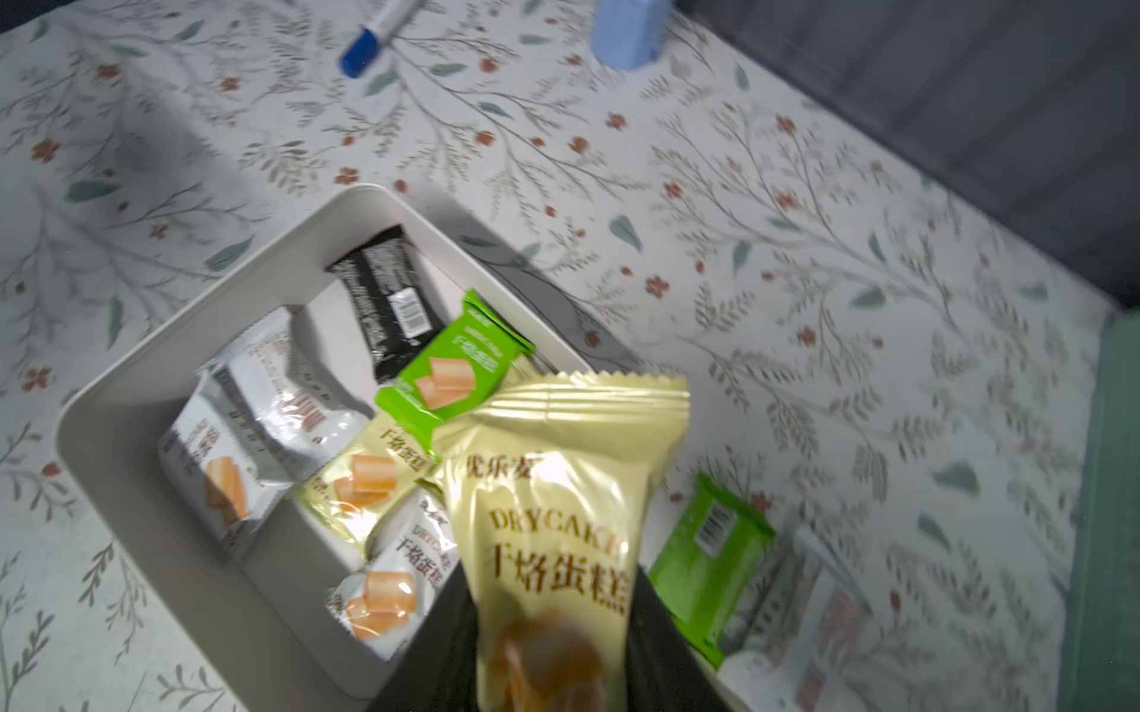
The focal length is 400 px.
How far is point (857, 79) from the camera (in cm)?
35.9
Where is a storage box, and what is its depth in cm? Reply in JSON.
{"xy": [247, 606], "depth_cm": 18.9}
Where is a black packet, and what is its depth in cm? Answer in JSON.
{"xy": [398, 320], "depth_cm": 24.2}
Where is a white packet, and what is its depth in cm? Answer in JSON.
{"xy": [263, 372], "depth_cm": 22.1}
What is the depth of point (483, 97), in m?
0.334
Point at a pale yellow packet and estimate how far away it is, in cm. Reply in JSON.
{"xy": [528, 530], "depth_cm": 6.9}
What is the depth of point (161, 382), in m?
0.207
